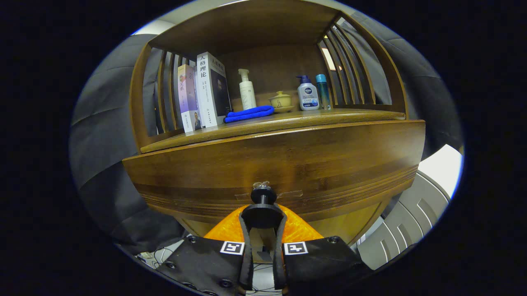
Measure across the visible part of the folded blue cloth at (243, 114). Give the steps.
Actual size ≈ 13.7 cm
Endpoints: (224, 118), (274, 109)
Apparent size = √((274 - 224)² + (118 - 109)²) = 51 px
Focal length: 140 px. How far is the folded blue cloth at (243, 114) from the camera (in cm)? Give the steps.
Distance = focal length × actual size / apparent size = 140 × 13.7 / 51 = 37.6 cm
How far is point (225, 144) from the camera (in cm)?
13.2
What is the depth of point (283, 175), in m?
0.142
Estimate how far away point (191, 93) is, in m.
0.305
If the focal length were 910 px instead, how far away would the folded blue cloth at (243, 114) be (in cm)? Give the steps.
Distance = focal length × actual size / apparent size = 910 × 13.7 / 51 = 244.5 cm
